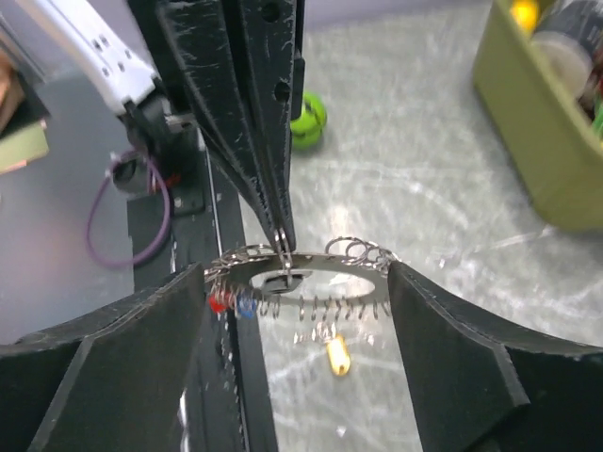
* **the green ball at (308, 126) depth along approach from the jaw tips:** 37.1 centimeters
